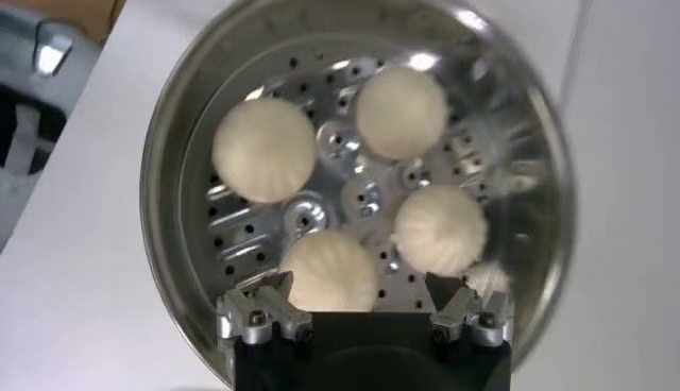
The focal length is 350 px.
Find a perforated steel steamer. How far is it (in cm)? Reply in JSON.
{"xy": [299, 50], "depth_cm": 28.8}
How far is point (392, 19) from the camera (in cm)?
27.8
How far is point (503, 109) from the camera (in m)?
0.29
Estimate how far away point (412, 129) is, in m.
0.27
